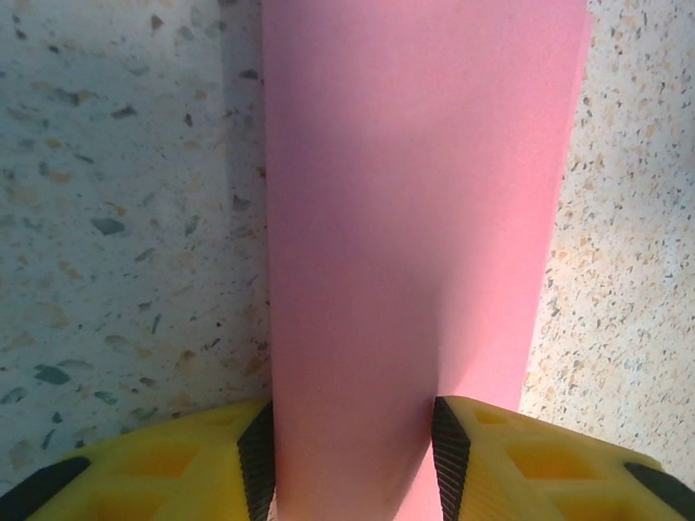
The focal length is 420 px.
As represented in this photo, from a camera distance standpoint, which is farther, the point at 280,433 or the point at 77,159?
the point at 280,433

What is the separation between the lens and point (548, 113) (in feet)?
0.329

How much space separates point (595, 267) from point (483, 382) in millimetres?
57

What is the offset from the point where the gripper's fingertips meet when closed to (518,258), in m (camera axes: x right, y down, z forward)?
(0.042, -0.035, 0.015)

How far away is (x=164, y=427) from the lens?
2.86 inches

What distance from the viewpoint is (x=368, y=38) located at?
2.68 inches

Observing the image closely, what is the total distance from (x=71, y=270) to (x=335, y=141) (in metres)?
0.047

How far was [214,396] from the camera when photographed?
84mm

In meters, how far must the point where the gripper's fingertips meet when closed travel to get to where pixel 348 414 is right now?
0.011

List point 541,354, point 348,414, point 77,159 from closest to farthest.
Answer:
point 77,159 → point 348,414 → point 541,354

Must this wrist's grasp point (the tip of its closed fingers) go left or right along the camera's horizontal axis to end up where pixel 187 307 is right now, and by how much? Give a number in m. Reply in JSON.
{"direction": "left", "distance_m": 0.030}

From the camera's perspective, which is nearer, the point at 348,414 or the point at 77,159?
the point at 77,159

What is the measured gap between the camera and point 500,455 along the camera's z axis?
6.4cm

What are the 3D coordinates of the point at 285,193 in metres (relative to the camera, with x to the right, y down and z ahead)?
(-0.011, -0.011, 0.071)

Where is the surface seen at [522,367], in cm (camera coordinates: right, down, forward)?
(5.4, 3.3, 12.9)

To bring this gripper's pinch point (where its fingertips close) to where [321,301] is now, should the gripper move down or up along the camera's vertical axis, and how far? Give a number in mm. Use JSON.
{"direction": "up", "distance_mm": 27}

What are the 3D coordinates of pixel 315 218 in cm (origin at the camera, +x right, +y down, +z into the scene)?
(-0.5, -0.7, 7.2)

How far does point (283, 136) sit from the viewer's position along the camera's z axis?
0.069 meters

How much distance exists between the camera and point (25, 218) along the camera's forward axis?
0.202ft

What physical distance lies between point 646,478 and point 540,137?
2.87 inches

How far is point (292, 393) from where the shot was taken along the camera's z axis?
0.265 feet

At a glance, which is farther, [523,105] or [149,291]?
[523,105]

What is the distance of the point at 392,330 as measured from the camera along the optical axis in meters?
0.084

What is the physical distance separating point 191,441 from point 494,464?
0.157ft

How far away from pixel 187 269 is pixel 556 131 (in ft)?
0.301

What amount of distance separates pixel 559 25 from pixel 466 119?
37mm

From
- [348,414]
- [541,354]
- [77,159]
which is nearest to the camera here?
[77,159]
